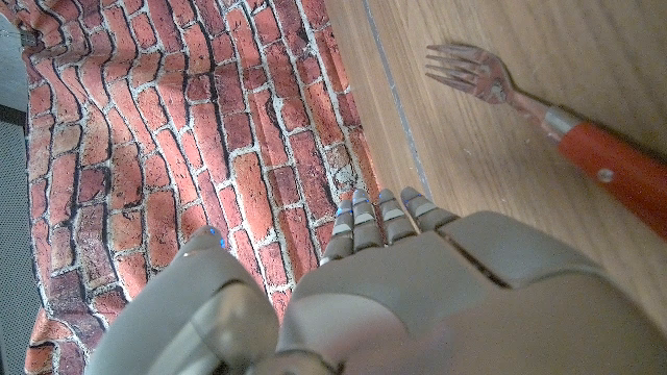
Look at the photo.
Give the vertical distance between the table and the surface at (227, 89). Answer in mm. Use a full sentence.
The surface at (227, 89) is 293 millimetres above the table.

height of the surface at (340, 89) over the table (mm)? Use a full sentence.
The surface at (340, 89) is 22 millimetres above the table.

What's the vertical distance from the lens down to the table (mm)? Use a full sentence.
The lens's height over the table is 109 millimetres.

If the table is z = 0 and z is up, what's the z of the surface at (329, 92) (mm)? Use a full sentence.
Relative to the table, the height of the surface at (329, 92) is 50 millimetres.

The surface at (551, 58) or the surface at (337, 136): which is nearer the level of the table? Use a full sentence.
Of the surface at (551, 58) and the surface at (337, 136), the surface at (551, 58) is lower.

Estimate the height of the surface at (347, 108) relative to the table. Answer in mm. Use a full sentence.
The surface at (347, 108) is 17 millimetres above the table.

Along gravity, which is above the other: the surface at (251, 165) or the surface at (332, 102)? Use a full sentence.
The one that's higher is the surface at (251, 165).

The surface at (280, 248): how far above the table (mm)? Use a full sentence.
Relative to the table, the height of the surface at (280, 248) is 251 millimetres.

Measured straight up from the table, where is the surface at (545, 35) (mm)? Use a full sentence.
The surface at (545, 35) is 0 millimetres above the table.

